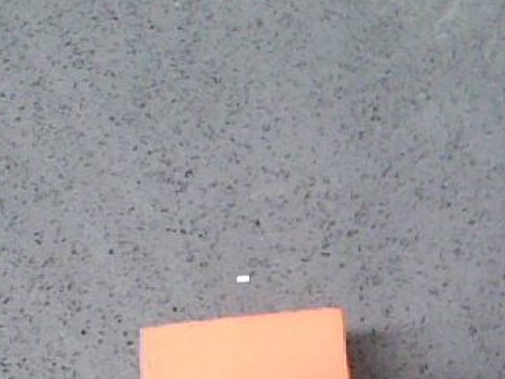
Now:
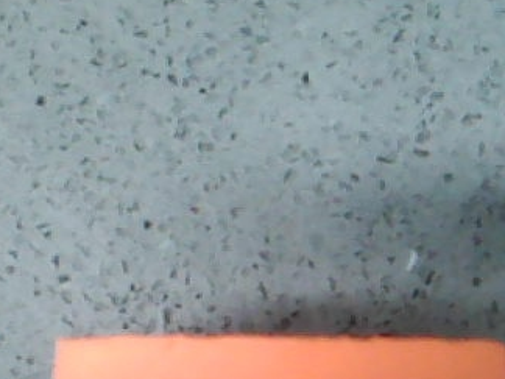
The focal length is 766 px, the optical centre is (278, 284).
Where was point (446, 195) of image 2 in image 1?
[341, 275]
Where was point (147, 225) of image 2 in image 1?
[174, 309]
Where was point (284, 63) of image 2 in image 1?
[244, 215]
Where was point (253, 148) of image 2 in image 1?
[230, 262]
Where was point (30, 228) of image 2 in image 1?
[109, 318]
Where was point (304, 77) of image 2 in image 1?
[256, 222]
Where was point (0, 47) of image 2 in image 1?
[86, 226]
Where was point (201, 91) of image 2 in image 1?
[199, 235]
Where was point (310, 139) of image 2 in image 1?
[263, 254]
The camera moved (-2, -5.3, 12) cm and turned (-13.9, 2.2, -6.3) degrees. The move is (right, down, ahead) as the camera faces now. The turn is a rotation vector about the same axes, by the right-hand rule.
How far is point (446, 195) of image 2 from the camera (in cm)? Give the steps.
Same point in image 1: (341, 275)
Lens distortion: small
With the camera's turn undone = (341, 275) rotated by (13.9, -2.2, 6.3) degrees = (324, 91)
Disparity in x = 324 - 446 = -122 px
Pixels from centre = 324 - 278 = 46 px
Depth = (focal length * move right - pixels from centre * move ahead) / disparity = (766 * (-2) - 46 * 12) / (-122) = (-1532 - 552) / (-122) = -2084 / (-122) = 17.1 cm
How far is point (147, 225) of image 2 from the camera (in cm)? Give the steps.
Same point in image 1: (174, 309)
Lens distortion: small
With the camera's turn undone = (174, 309) rotated by (13.9, -2.2, 6.3) degrees = (149, 107)
Disparity in y = 107 - 225 = -118 px
Pixels from centre = 107 - 284 = -177 px
Depth = (focal length * move down - pixels from centre * move ahead) / disparity = (766 * (-5.3) - (-177) * 12) / (-118) = (-4059.8 - (-2124)) / (-118) = -1935.8 / (-118) = 16.4 cm
